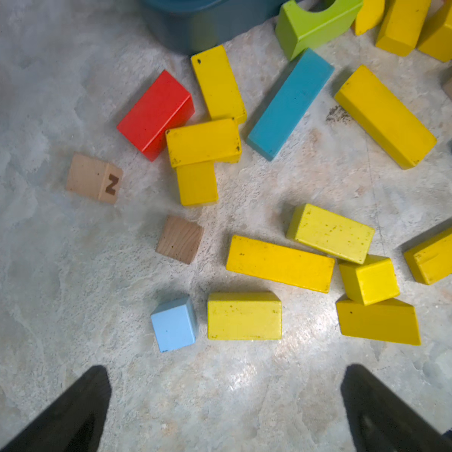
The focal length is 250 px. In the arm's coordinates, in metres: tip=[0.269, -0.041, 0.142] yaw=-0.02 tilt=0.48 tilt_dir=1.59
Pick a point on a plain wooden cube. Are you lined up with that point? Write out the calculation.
Plain wooden cube: at (181, 237)
Where the gripper would land: (229, 298)
Error right in the image ≈ -0.037 m
Error up in the image ≈ 0.045 m
Image right, in the arm's axes = (cos(yaw), sin(yaw)) = (cos(-0.02), sin(-0.02)) = (1.000, -0.020)
Image up, in the arm's axes = (-sin(yaw), cos(yaw)) = (0.020, 1.000)
Move = error right × image right + error up × image up = -0.037 × (1.000, -0.020) + 0.045 × (0.020, 1.000) = (-0.036, 0.046) m
New position = tip + move = (0.269, -0.041) + (-0.036, 0.046) = (0.233, 0.005) m
Distance to move = √((-0.036)² + 0.046²) = 0.058 m
Lined up (within 0.02 m)? 0.058 ≥ 0.02, so no
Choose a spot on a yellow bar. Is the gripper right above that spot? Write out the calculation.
Yellow bar: at (258, 259)
Where the gripper would land: (229, 298)
Error right in the image ≈ 0.024 m
Error up in the image ≈ 0.027 m
Image right, in the arm's axes = (cos(yaw), sin(yaw)) = (cos(-0.02), sin(-0.02)) = (1.000, -0.020)
Image up, in the arm's axes = (-sin(yaw), cos(yaw)) = (0.020, 1.000)
Move = error right × image right + error up × image up = 0.024 × (1.000, -0.020) + 0.027 × (0.020, 1.000) = (0.025, 0.027) m
New position = tip + move = (0.269, -0.041) + (0.025, 0.027) = (0.294, -0.014) m
Distance to move = √(0.025² + 0.027²) = 0.037 m
Lined up (within 0.02 m)? 0.037 ≥ 0.02, so no
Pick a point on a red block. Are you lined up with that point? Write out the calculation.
Red block: at (163, 109)
Where the gripper would land: (229, 298)
Error right in the image ≈ -0.051 m
Error up in the image ≈ 0.140 m
Image right, in the arm's axes = (cos(yaw), sin(yaw)) = (cos(-0.02), sin(-0.02)) = (1.000, -0.020)
Image up, in the arm's axes = (-sin(yaw), cos(yaw)) = (0.020, 1.000)
Move = error right × image right + error up × image up = -0.051 × (1.000, -0.020) + 0.140 × (0.020, 1.000) = (-0.048, 0.141) m
New position = tip + move = (0.269, -0.041) + (-0.048, 0.141) = (0.221, 0.100) m
Distance to move = √((-0.048)² + 0.141²) = 0.149 m
Lined up (within 0.02 m)? 0.149 ≥ 0.02, so no
